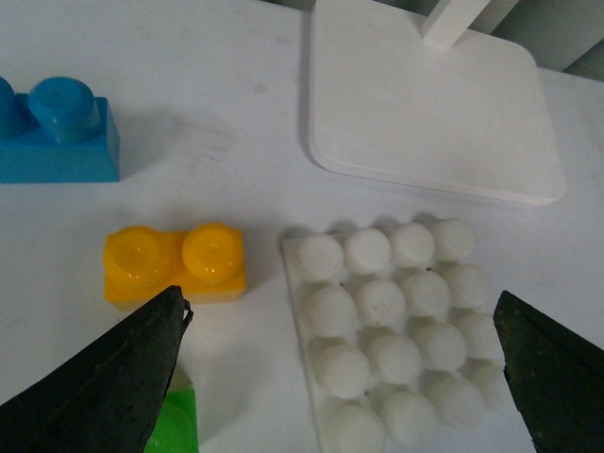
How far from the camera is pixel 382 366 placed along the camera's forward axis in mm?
204

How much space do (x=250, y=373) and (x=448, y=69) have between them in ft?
0.953

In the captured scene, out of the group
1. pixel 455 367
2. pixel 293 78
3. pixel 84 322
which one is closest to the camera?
pixel 84 322

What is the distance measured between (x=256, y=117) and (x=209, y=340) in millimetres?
155

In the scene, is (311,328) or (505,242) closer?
(311,328)

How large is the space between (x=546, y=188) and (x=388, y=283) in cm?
17.9

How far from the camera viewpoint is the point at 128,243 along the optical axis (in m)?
0.156

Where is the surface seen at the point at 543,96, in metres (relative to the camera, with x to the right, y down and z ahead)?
(0.225, -0.126, 0.347)

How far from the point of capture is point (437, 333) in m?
0.220

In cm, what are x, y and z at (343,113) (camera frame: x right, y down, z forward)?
(3.0, -8.4, 26.8)

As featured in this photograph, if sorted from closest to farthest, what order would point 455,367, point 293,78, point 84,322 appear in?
point 84,322, point 455,367, point 293,78

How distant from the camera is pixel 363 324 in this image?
21.6cm

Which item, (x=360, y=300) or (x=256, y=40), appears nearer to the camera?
(x=360, y=300)

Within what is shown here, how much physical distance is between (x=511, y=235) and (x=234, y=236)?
234 millimetres

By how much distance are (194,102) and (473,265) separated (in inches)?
8.50

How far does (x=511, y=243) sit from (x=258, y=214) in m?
0.200

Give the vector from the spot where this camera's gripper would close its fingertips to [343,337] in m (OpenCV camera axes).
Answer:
(0.013, 0.041, 0.110)

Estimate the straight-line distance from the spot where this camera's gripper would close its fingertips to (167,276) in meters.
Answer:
0.097

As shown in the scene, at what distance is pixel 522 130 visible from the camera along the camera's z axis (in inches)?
12.57

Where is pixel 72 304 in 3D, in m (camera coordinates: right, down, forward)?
(-0.119, 0.038, 0.194)

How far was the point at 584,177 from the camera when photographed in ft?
1.157

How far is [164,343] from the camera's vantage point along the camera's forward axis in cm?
8.7

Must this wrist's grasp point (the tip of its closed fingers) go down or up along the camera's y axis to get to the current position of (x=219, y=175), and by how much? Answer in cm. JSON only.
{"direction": "up", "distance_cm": 5.5}

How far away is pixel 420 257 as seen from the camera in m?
0.234

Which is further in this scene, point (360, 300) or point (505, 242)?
point (505, 242)

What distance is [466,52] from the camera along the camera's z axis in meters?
0.338

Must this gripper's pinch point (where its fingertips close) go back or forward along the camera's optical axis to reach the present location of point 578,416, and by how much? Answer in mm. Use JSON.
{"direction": "back", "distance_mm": 28}
